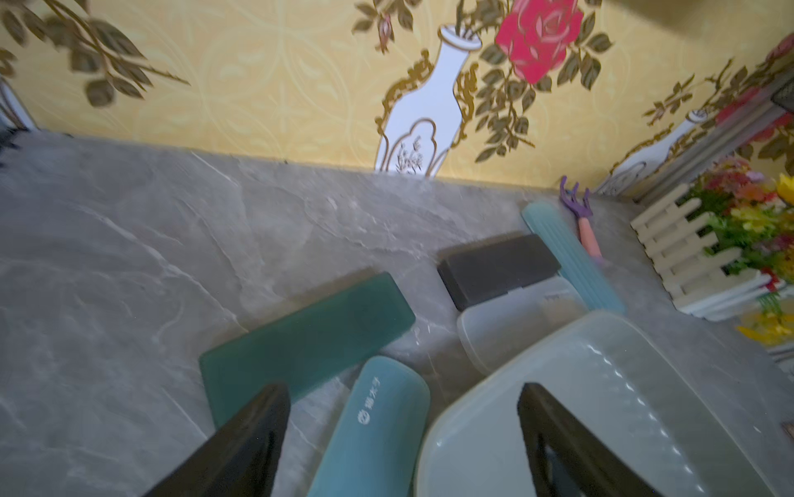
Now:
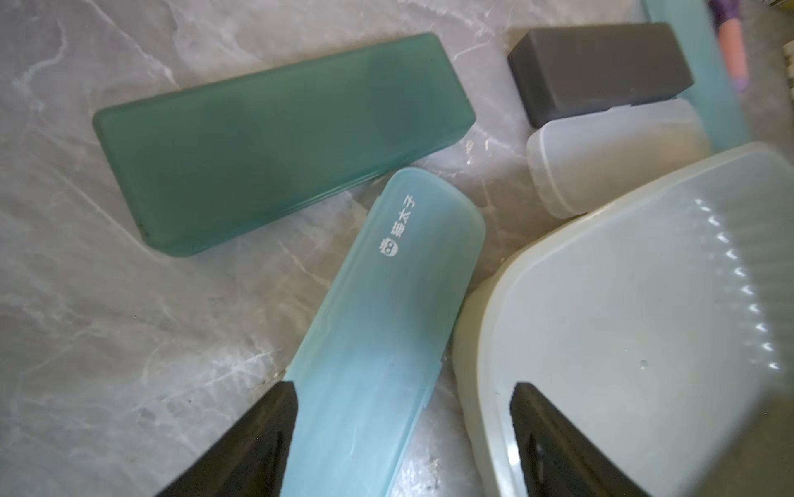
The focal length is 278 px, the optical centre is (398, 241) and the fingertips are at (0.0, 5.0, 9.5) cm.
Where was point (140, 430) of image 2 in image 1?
out of view
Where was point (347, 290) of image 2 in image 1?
[336, 454]
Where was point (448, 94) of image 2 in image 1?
[397, 307]
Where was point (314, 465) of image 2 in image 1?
out of view
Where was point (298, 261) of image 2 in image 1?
[303, 434]
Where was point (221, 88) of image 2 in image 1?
[267, 328]
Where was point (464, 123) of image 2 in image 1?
[408, 323]
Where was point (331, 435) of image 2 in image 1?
out of view
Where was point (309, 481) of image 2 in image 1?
out of view
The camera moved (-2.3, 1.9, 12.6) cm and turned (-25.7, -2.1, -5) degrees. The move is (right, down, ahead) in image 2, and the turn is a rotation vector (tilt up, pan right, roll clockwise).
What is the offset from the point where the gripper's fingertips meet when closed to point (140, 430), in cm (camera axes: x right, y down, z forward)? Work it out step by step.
Match in image 1: out of view, so can't triangulate
Depth by eye ≈ 13.1 cm
Right of the camera ≈ -12.2 cm
Down from the camera ≈ 8.4 cm
Offset = (right, down, depth) − fingertips = (-12.2, 8.4, 13.1) − (0.0, 5.0, 9.5) = (-12.2, 3.4, 3.6) cm
Would the fingertips close on that exact spot? no
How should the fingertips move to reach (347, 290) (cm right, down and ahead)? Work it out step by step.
Match in image 1: (336, 454)
Lens distortion: small
Without the rotation = (336, 454) rotated by (25.7, 2.1, 5) degrees = (347, 294)
Parallax in y = 294 − 290 = 4 px, too small to triangulate
Depth by eye ≈ 14.6 cm
Right of the camera ≈ -2.7 cm
Down from the camera ≈ 2.4 cm
Offset = (right, down, depth) − fingertips = (-2.7, 2.4, 14.6) − (0.0, 5.0, 9.5) = (-2.7, -2.6, 5.1) cm
Would the fingertips close on that exact spot? no
